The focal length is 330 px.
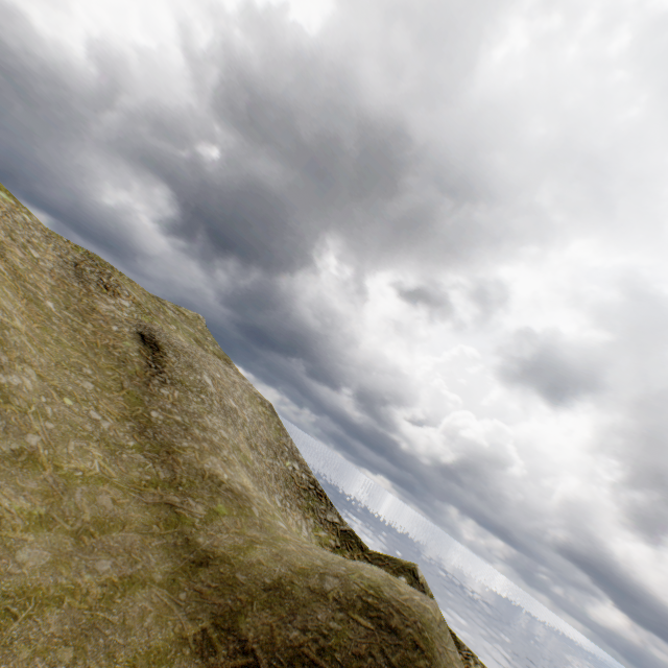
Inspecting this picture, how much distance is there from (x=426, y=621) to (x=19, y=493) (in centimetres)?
1905

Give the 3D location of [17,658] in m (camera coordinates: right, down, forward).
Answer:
(-8.71, 8.91, 9.19)

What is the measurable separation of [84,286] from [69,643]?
33303 mm

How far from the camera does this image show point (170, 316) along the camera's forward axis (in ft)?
177

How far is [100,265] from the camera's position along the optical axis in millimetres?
42875

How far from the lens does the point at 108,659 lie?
10.7m

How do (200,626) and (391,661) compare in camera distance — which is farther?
(391,661)

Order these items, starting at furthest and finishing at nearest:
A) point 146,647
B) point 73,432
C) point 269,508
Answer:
1. point 269,508
2. point 73,432
3. point 146,647

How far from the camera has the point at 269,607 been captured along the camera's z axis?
14781 millimetres

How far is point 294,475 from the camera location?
43.6 meters

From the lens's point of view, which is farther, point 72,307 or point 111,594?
point 72,307

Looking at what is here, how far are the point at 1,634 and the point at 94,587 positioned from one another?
122 inches

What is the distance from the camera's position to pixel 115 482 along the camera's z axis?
58.0ft

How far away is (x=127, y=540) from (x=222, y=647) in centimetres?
619

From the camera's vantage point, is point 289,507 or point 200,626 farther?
point 289,507

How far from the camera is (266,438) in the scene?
43594mm

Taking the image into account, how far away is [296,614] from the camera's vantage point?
1483cm

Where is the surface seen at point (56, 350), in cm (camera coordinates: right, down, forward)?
(-1867, 109, 2250)

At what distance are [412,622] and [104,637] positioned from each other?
12861mm

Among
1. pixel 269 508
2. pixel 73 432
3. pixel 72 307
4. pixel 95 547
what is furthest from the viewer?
pixel 72 307

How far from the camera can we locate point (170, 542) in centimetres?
1667

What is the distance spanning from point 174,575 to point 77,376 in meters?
14.8

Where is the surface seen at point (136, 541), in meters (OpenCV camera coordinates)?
(-9.08, 9.51, 15.34)
